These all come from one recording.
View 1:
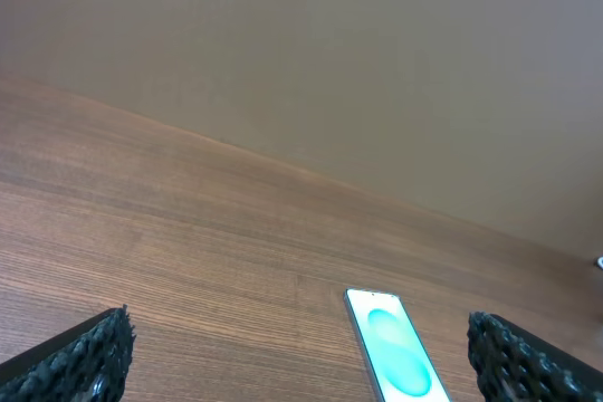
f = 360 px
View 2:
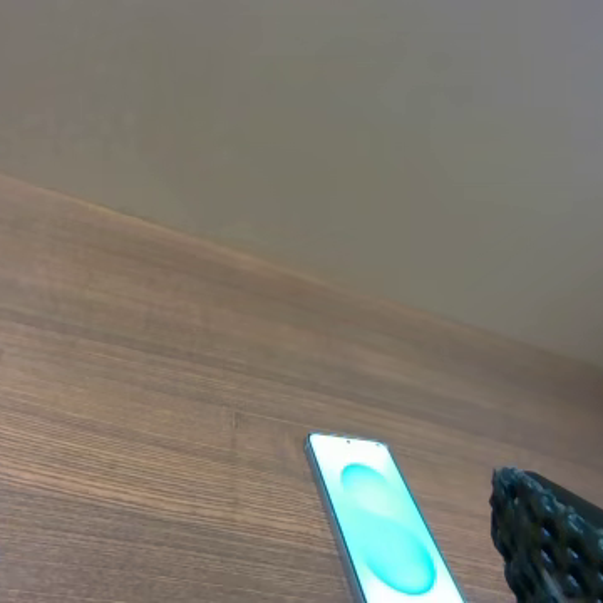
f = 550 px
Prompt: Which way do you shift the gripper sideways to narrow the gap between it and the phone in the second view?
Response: Right.

